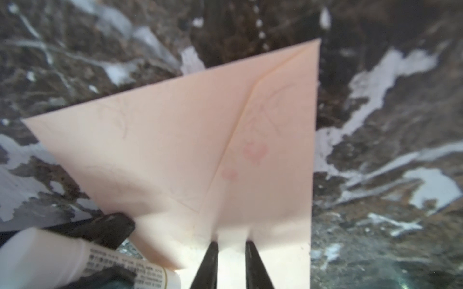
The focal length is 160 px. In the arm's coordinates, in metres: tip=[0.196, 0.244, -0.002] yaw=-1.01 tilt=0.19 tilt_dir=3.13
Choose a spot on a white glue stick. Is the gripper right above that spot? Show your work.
White glue stick: pixel (45, 260)
Spot straight below the gripper: (228, 237)
Error right in the picture ≈ -0.063 m
Error up in the picture ≈ 0.030 m, after correcting for the viewing angle (in raw pixels, the point is below the landing spot)
Picture right, in the arm's axes = (cos(yaw), sin(yaw)) = (cos(-1.01), sin(-1.01)) = (0.532, -0.847)
Picture up, in the arm's axes = (-sin(yaw), cos(yaw)) = (0.847, 0.532)
Move = error right * picture right + error up * picture up = -0.063 * (0.532, -0.847) + 0.030 * (0.847, 0.532) = (-0.008, 0.069) m
New position = tip + move = (0.196, 0.244) + (-0.008, 0.069) = (0.188, 0.313) m
Distance to move = sqrt((-0.008)^2 + 0.069^2) = 0.069 m
Lined up (within 0.02 m)? 0.069 >= 0.02, so no
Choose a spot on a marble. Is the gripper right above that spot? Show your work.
Marble: pixel (82, 50)
Spot straight below the gripper: (228, 237)
Error right in the picture ≈ -0.046 m
Error up in the picture ≈ 0.088 m
Picture right, in the arm's axes = (cos(yaw), sin(yaw)) = (cos(-1.01), sin(-1.01)) = (0.532, -0.847)
Picture up, in the arm's axes = (-sin(yaw), cos(yaw)) = (0.847, 0.532)
Move = error right * picture right + error up * picture up = -0.046 * (0.532, -0.847) + 0.088 * (0.847, 0.532) = (0.050, 0.086) m
New position = tip + move = (0.196, 0.244) + (0.050, 0.086) = (0.246, 0.330) m
Distance to move = sqrt(0.050^2 + 0.086^2) = 0.099 m
Lined up (within 0.02 m)? 0.099 >= 0.02, so no
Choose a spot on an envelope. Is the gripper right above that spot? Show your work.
Envelope: pixel (190, 152)
Spot straight below the gripper: (228, 237)
Error right in the picture ≈ -0.016 m
Error up in the picture ≈ 0.056 m
Picture right, in the arm's axes = (cos(yaw), sin(yaw)) = (cos(-1.01), sin(-1.01)) = (0.532, -0.847)
Picture up, in the arm's axes = (-sin(yaw), cos(yaw)) = (0.847, 0.532)
Move = error right * picture right + error up * picture up = -0.016 * (0.532, -0.847) + 0.056 * (0.847, 0.532) = (0.039, 0.043) m
New position = tip + move = (0.196, 0.244) + (0.039, 0.043) = (0.235, 0.287) m
Distance to move = sqrt(0.039^2 + 0.043^2) = 0.058 m
Lined up (within 0.02 m)? 0.058 >= 0.02, so no
